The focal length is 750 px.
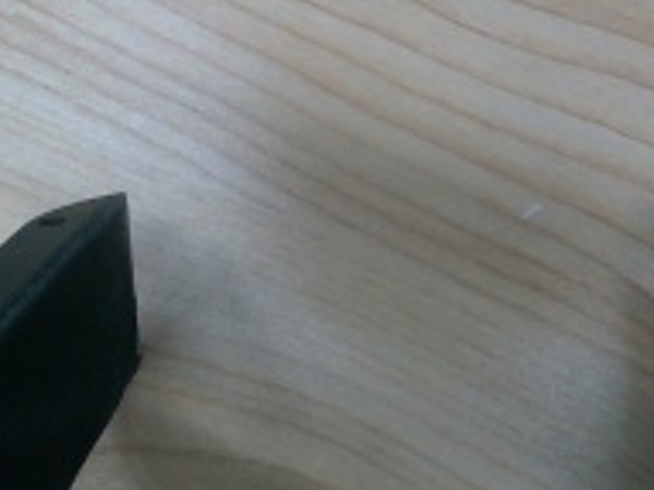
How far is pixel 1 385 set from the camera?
0.062m

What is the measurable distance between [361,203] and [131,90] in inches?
1.71

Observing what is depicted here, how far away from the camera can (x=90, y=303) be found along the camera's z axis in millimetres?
78

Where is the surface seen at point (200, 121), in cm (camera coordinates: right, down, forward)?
(-2.0, -2.0, 12.0)

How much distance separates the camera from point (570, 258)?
10.8 centimetres

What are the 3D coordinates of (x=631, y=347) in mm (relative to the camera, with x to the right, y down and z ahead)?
(42, 14, 102)

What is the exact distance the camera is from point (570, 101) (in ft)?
0.392

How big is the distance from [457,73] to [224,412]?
0.066 m

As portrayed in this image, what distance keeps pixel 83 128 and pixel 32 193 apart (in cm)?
1.3

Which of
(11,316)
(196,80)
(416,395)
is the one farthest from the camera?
(196,80)

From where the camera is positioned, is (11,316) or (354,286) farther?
(354,286)

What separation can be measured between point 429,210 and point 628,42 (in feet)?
0.159

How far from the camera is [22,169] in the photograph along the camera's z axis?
11.7 centimetres

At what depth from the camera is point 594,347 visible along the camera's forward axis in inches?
4.02

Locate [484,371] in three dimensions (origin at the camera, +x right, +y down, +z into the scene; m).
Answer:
(0.021, 0.017, 0.101)

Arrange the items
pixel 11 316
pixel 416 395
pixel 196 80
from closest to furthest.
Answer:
pixel 11 316
pixel 416 395
pixel 196 80

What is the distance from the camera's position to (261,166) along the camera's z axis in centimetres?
11.6

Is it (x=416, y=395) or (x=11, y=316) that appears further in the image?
(x=416, y=395)

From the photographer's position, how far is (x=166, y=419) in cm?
10.0

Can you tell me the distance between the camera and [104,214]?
8.4 centimetres

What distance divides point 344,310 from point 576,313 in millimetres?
33

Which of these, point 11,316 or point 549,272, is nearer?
point 11,316

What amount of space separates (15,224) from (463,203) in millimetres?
68
